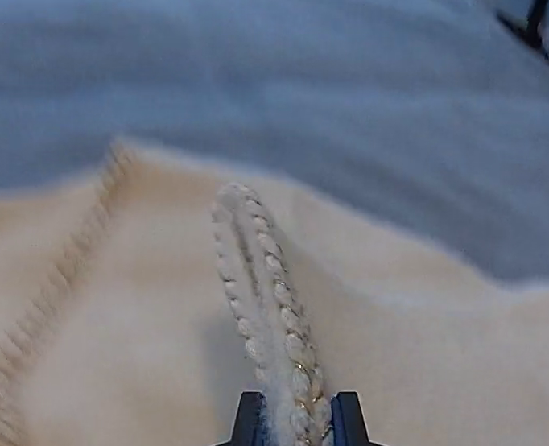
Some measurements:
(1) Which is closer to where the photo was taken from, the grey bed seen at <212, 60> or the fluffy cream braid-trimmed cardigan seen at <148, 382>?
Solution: The fluffy cream braid-trimmed cardigan is closest.
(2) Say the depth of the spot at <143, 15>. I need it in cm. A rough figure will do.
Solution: 49cm.
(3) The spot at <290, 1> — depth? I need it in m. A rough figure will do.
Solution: About 0.58m from the camera.
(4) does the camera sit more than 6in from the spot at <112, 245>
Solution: Yep
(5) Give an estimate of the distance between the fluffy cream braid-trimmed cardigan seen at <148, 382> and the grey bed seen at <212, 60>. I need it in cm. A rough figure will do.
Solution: Around 32cm.
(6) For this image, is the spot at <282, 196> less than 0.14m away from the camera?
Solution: Nope
